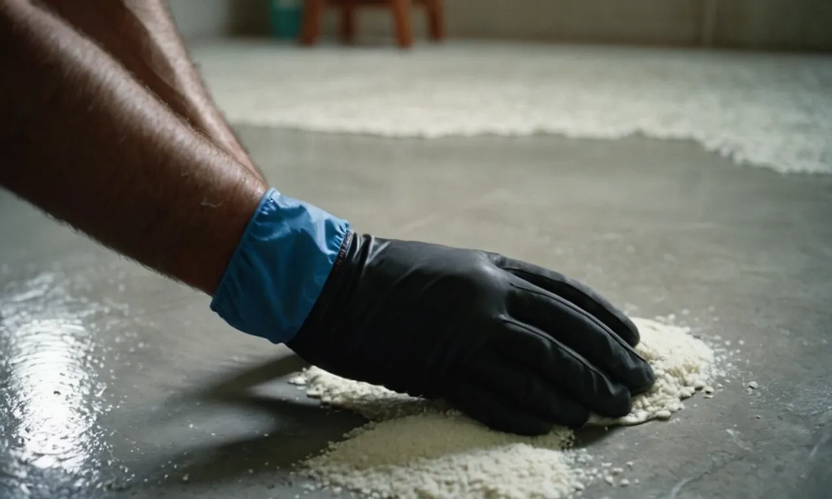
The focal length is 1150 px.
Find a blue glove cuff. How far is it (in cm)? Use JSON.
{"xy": [279, 267], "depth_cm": 62.8}
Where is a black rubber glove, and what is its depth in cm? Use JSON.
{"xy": [474, 333], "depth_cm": 63.2}
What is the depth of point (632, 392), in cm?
66.4
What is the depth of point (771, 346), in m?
0.738
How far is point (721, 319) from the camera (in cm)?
78.2
